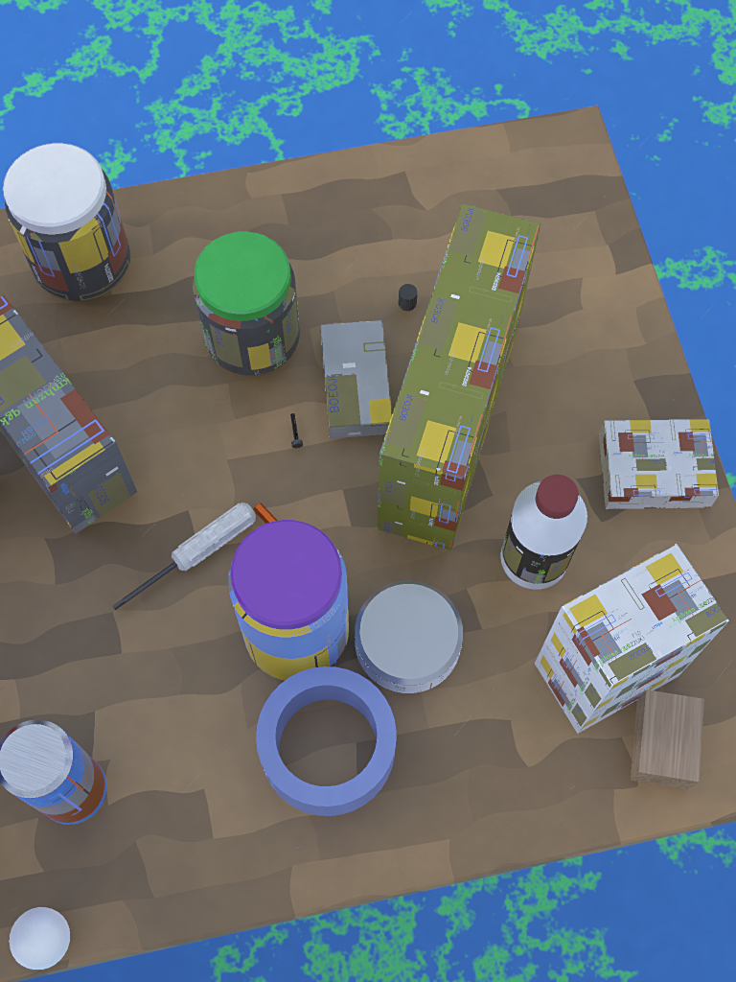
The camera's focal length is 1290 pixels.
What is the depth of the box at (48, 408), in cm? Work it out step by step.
Physical size: about 6.8 cm
Endpoints: (6, 439), (75, 389)
Size in pixels = sqrt((75 - 6)^2 + (439 - 389)^2) = 85 px
Depth = focal length * physical size / size in pixels = 1290 * 6.8 / 85 = 103.2 cm
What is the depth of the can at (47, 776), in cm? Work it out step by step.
Physical size: about 5.1 cm
Endpoints: (24, 801), (77, 744)
Size in pixels = sqrt((77 - 24)^2 + (801 - 744)^2) = 78 px
Depth = focal length * physical size / size in pixels = 1290 * 5.1 / 78 = 84.3 cm
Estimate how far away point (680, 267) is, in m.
2.023
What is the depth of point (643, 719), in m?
0.983
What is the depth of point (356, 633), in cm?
101.1
